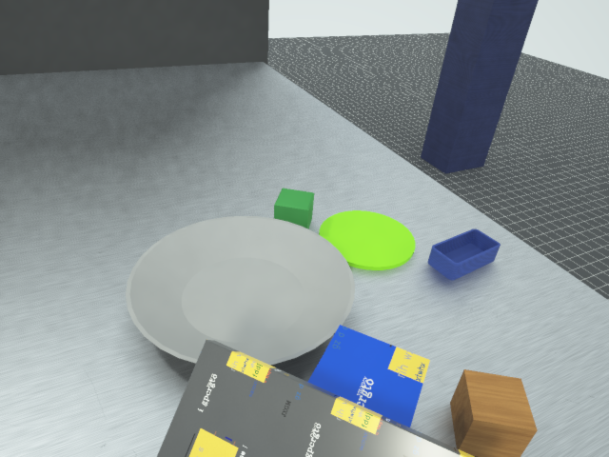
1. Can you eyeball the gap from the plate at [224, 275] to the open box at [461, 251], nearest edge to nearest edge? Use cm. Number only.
8.9
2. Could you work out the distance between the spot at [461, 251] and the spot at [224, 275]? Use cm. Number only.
22.7
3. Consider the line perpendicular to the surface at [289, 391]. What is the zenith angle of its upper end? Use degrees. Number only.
42
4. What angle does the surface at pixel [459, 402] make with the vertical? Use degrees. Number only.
0
